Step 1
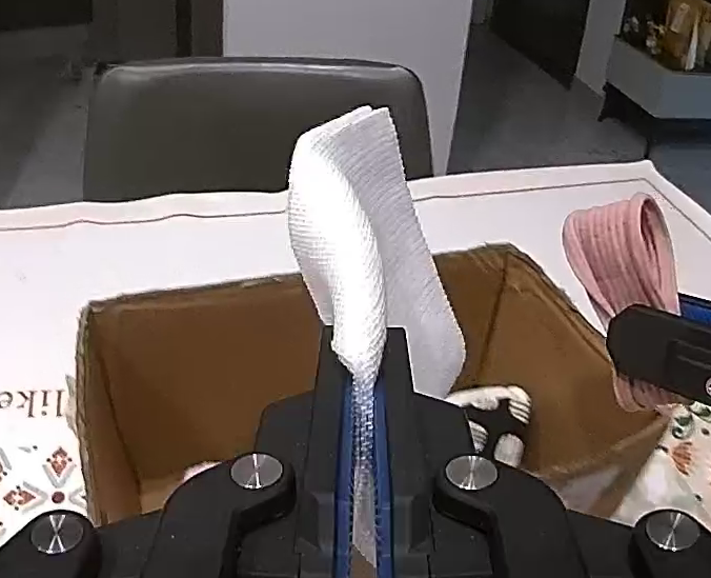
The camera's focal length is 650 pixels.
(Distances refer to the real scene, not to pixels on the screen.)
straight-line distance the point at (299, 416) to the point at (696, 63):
2.57 metres
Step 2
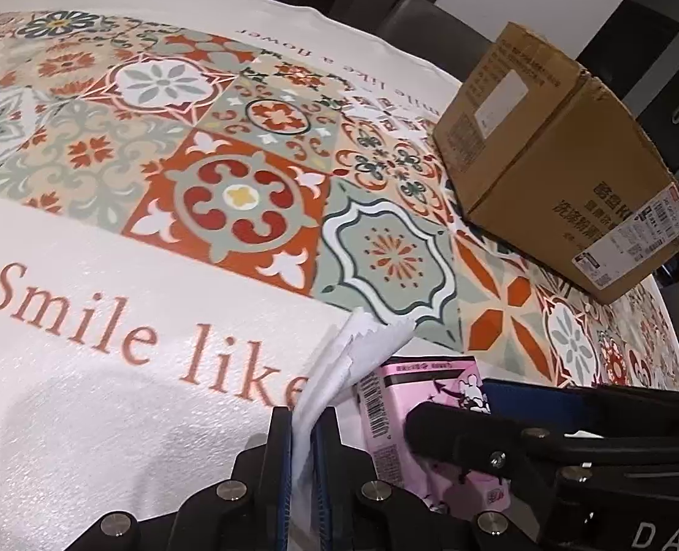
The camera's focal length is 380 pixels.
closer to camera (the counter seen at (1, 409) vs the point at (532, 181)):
the counter seen at (1, 409)
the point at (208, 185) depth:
0.18 metres
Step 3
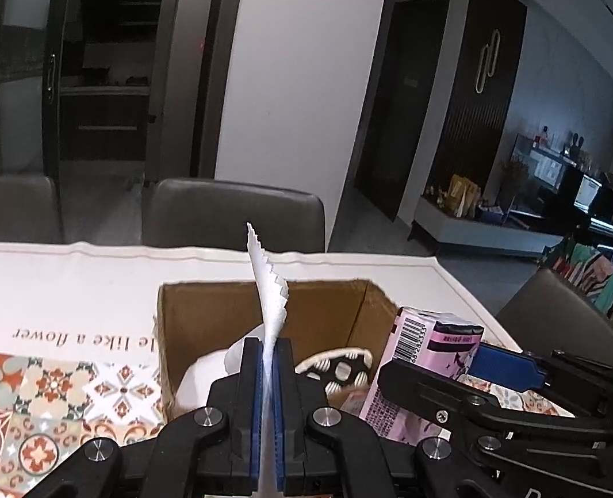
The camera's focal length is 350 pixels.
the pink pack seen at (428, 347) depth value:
0.13 metres
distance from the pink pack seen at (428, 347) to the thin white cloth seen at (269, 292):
0.07 metres
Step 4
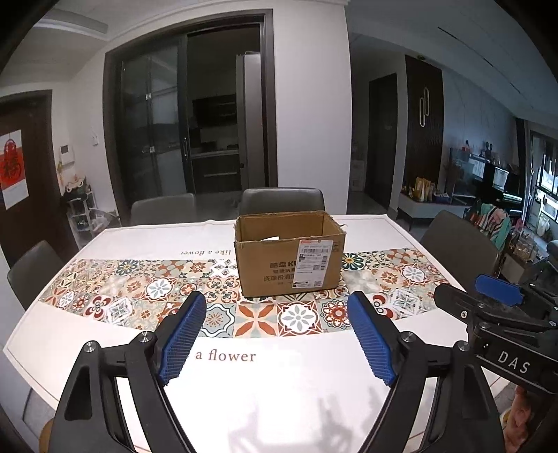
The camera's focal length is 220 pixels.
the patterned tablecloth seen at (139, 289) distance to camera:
0.50 metres
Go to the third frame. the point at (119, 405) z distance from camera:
0.32 metres
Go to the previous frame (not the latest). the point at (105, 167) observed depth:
2.80 metres
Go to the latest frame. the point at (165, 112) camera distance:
1.38 metres
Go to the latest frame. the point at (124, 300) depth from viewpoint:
0.45 metres
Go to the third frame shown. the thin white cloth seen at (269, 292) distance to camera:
0.14 metres
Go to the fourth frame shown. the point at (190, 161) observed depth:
1.60 metres
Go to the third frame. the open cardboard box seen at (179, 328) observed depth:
0.33 metres
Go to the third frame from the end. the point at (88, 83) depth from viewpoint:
0.20 metres
